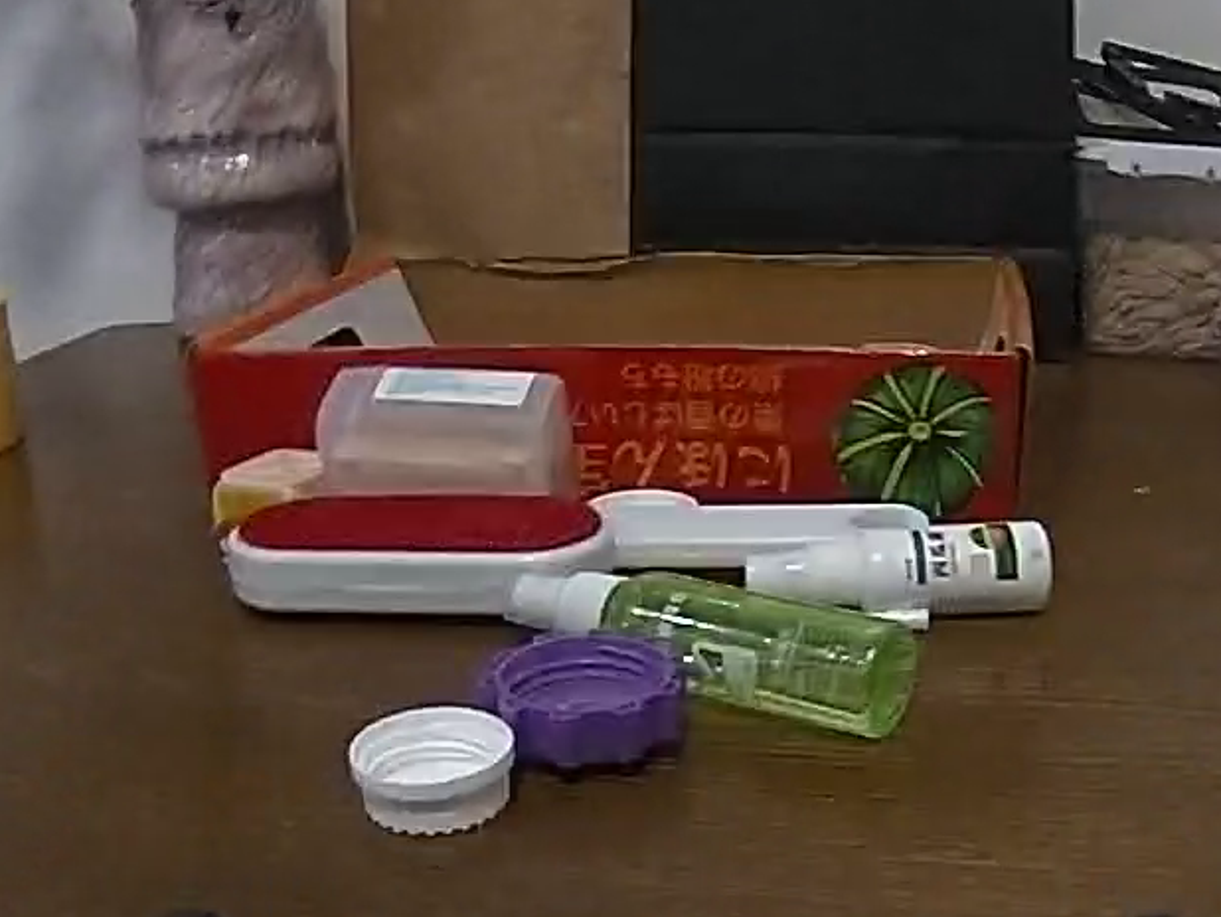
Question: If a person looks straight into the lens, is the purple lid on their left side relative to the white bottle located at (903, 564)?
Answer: no

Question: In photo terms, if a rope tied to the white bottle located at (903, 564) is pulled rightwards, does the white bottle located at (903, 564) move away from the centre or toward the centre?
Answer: away from the centre

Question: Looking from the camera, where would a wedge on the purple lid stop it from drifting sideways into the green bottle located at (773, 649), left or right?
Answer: right

